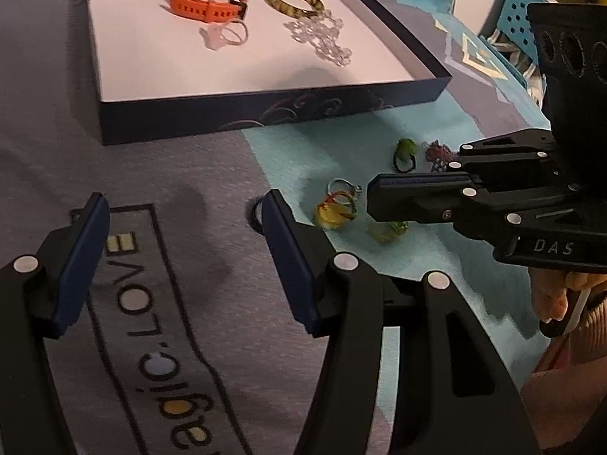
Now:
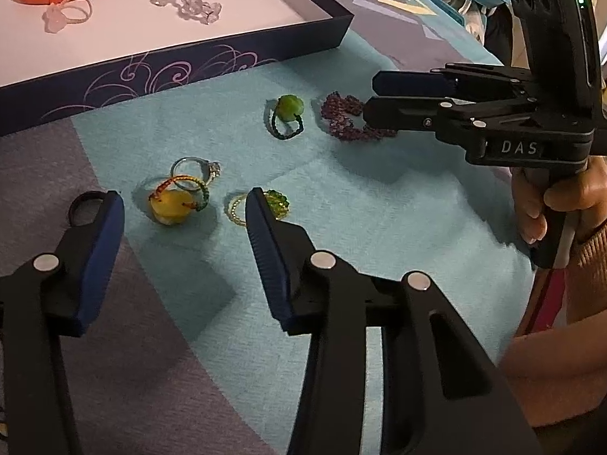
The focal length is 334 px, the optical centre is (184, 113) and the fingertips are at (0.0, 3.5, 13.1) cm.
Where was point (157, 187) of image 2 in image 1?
[324, 198]
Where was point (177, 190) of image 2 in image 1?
[336, 202]
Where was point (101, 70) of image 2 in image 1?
[280, 96]
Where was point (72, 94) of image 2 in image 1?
[252, 111]
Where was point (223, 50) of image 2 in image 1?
[365, 94]
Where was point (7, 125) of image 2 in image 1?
[186, 128]
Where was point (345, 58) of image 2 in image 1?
[440, 112]
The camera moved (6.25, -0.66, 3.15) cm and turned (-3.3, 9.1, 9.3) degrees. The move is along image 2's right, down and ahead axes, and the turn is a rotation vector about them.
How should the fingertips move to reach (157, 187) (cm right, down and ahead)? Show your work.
Same point in image 1: (324, 198)
Lens distortion: too large to triangulate
Depth by eye ~ 13.5 cm
Right of the camera = (x - centre x) * depth / focal length = (157 - 184) * 13.5 / 334 = -1.1 cm
Down from the camera = (y - centre y) * depth / focal length = (187 - 113) * 13.5 / 334 = 3.0 cm
Offset = (right, down, depth) - fingertips = (-1.1, 3.0, 13.5) - (0.0, 3.5, 13.1) = (-1.1, -0.5, 0.4) cm
Would closing now pinch that exact spot? maybe
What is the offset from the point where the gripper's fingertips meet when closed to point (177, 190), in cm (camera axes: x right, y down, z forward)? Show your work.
Same point in image 1: (336, 202)
Lens distortion: too large to triangulate
Depth by eye ~ 13.7 cm
Right of the camera = (x - centre x) * depth / focal length = (177 - 184) * 13.7 / 334 = -0.3 cm
Down from the camera = (y - centre y) * depth / focal length = (190 - 113) * 13.7 / 334 = 3.2 cm
Offset = (right, down, depth) - fingertips = (-0.3, 3.2, 13.7) - (0.0, 3.5, 13.1) = (-0.3, -0.3, 0.6) cm
Would closing now pinch that exact spot? maybe
